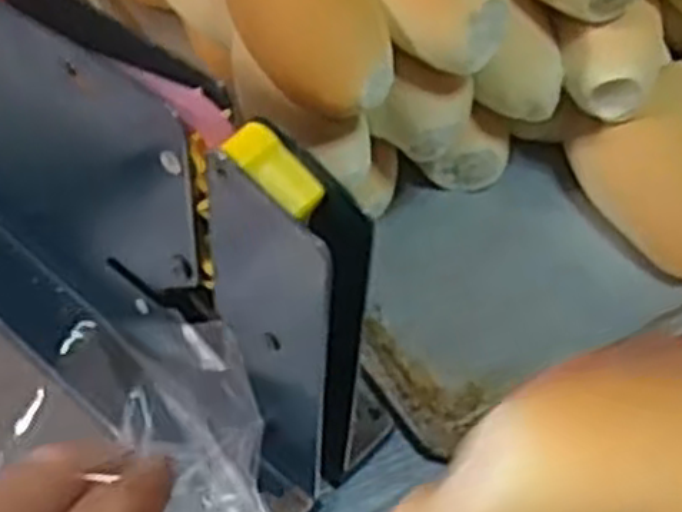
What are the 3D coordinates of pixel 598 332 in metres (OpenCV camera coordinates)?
(0.101, 0.030, 0.413)

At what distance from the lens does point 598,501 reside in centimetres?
15.7

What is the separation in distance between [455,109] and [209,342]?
0.137m

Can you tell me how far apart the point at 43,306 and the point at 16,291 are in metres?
0.014

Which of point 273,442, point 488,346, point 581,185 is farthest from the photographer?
point 581,185

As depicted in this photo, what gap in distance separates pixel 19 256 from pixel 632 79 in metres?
0.251

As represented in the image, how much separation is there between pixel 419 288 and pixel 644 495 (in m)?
0.272

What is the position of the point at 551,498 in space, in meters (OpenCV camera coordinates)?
(0.031, 0.036, 0.158)

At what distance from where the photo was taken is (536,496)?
6.23 inches

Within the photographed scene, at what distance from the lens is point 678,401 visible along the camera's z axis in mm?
166

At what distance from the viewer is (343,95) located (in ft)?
1.217

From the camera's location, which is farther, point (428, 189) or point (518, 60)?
point (428, 189)

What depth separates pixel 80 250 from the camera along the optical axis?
1.214 ft

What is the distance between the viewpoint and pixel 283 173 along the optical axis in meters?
0.262

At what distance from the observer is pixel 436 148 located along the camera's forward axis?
0.411 m

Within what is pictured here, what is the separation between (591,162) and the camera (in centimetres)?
44.1

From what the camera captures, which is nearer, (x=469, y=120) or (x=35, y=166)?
(x=35, y=166)

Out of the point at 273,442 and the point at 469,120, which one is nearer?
the point at 273,442

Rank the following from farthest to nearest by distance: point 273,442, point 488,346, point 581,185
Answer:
point 581,185 → point 488,346 → point 273,442

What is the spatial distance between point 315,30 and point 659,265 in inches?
6.62

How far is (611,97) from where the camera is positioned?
0.423 meters

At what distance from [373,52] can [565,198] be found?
0.415ft

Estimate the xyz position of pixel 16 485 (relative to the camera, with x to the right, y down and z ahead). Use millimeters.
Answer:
(-70, 49, 227)
